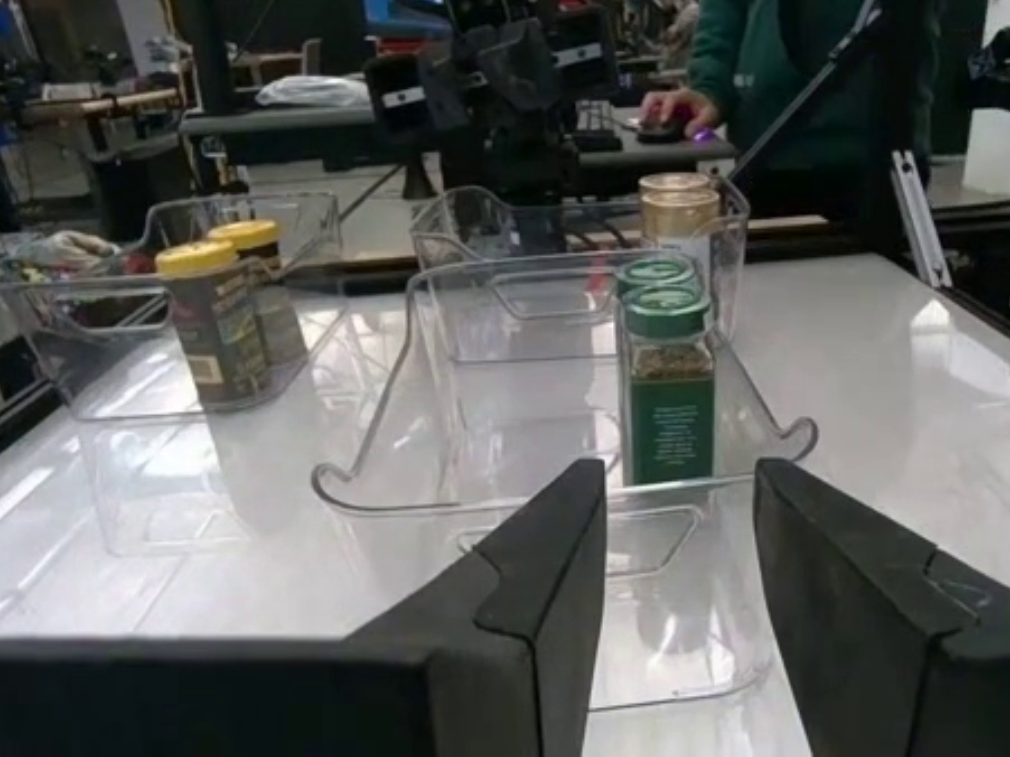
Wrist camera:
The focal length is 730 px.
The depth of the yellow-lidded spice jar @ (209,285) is 48.8 centimeters.
